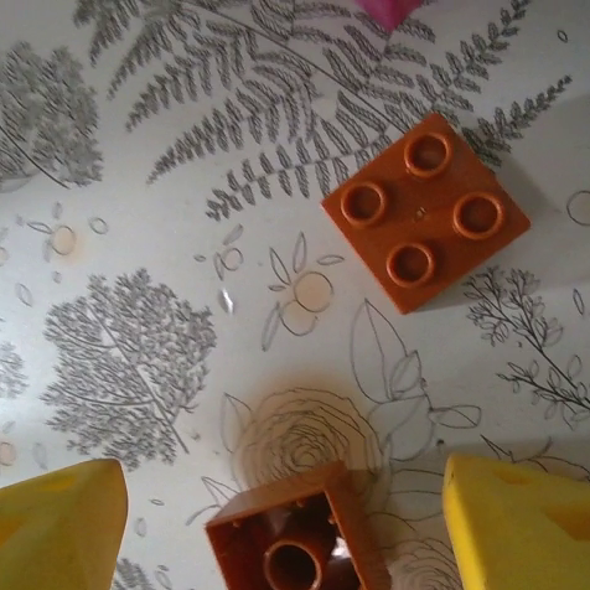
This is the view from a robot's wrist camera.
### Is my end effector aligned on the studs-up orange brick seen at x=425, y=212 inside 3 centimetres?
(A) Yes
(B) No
(B)

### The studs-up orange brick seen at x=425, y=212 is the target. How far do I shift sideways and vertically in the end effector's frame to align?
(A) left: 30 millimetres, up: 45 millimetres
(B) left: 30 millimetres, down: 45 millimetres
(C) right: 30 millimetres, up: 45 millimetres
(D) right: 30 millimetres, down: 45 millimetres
(C)

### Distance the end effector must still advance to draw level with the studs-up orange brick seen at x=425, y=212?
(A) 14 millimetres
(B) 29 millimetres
(B)

